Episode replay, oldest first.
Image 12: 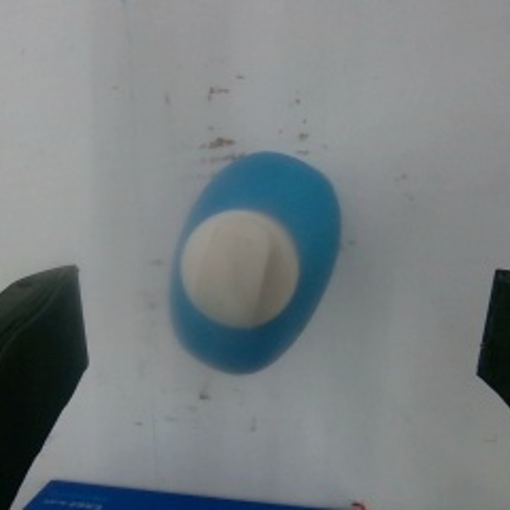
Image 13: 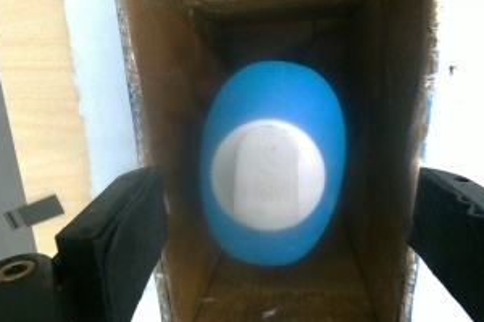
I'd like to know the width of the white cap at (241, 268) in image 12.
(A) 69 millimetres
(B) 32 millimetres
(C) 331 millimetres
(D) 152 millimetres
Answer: (B) 32 millimetres
